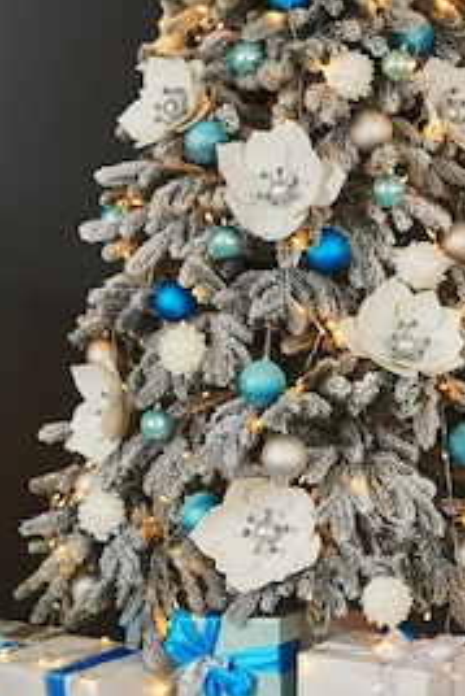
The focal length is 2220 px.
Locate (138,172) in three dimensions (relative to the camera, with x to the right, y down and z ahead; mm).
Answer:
(-166, -312, 3959)

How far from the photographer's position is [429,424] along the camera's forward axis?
3.76m

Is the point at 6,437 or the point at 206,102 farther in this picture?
the point at 6,437

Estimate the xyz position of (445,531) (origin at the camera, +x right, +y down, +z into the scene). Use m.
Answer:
(0.37, 0.32, 3.82)

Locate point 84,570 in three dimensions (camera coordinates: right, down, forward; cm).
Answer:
(-27, 40, 404)

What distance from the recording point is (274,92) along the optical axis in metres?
3.95

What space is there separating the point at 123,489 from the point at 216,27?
84 centimetres

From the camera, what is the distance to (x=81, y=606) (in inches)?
157

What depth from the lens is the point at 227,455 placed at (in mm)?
3756

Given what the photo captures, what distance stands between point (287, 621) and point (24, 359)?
1.13 meters

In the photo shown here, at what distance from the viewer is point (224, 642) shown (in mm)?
3763

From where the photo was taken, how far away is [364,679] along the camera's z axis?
11.9ft

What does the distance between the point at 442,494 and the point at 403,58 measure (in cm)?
77

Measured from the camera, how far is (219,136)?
3.84m

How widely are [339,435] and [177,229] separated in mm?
453

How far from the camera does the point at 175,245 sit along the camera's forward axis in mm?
3846

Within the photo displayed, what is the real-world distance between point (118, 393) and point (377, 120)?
0.67m

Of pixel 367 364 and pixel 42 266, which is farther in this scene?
pixel 42 266

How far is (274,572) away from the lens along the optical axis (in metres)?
3.73

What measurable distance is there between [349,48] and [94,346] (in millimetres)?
706

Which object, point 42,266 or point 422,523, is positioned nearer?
point 422,523
